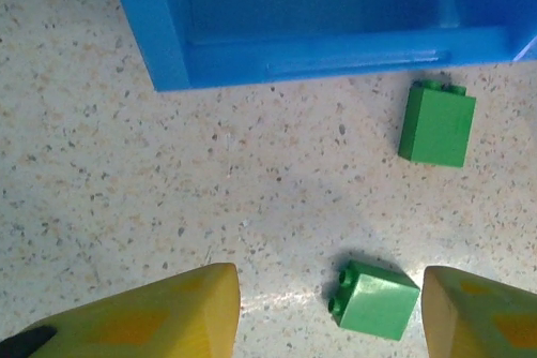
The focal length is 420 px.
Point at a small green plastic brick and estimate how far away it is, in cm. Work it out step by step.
Pixel: (374, 298)
Endpoints: (337, 291), (411, 311)
Size in pixels = sqrt((411 - 337)^2 + (311 - 291)^2) = 77 px
Actual size: about 4.1 cm
Depth = focal length * actual size / size in pixels = 420 * 4.1 / 77 = 22.4 cm
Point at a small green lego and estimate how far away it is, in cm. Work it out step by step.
Pixel: (439, 113)
Endpoints: (404, 117), (469, 130)
Size in pixels = sqrt((469 - 404)^2 + (130 - 117)^2) = 66 px
Actual size: about 3.5 cm
Depth = focal length * actual size / size in pixels = 420 * 3.5 / 66 = 22.3 cm
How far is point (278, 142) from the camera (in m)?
0.211
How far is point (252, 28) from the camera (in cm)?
19.8
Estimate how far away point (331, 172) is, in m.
0.219
